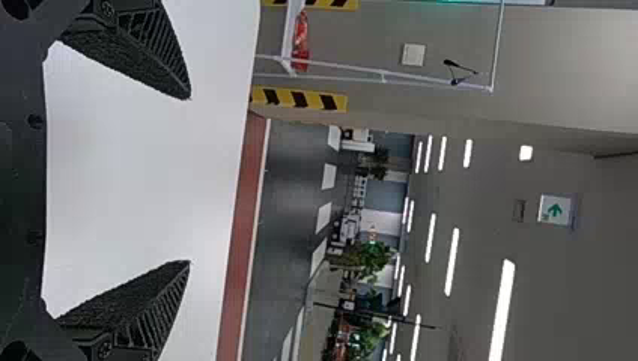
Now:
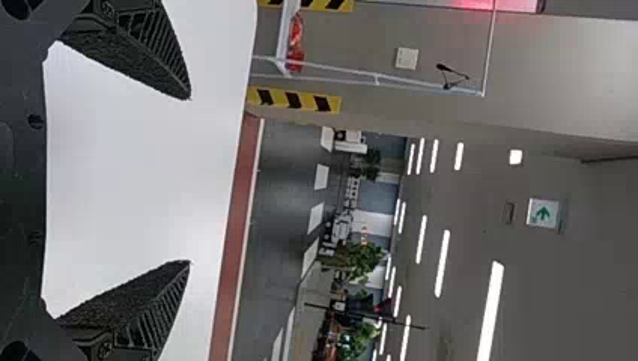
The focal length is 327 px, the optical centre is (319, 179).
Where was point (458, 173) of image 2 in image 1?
[467, 171]
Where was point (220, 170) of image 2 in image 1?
[225, 169]
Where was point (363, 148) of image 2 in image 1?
[370, 146]
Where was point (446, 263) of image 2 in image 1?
[455, 262]
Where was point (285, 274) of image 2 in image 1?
[293, 274]
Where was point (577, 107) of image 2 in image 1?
[589, 101]
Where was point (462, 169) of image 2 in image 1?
[471, 166]
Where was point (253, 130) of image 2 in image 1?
[259, 130]
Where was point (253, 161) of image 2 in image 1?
[260, 161]
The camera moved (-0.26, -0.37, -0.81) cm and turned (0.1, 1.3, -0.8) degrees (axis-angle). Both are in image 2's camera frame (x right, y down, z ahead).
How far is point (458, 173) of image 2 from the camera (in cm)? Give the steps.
Match in image 1: (467, 171)
Lens distortion: small
Without the rotation = (467, 171) rotated by (-0.1, -1.3, 0.8) degrees = (458, 174)
Disparity in y = 174 - 173 = 1 px, too small to triangulate
Depth ≈ 602.6 cm
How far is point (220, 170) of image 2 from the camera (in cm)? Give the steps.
Match in image 1: (225, 169)
Lens distortion: small
Without the rotation = (225, 169) rotated by (-0.1, -1.3, 0.8) degrees = (217, 168)
Disparity in x = 217 - 220 = -3 px, too small to triangulate
Depth ≈ 51.2 cm
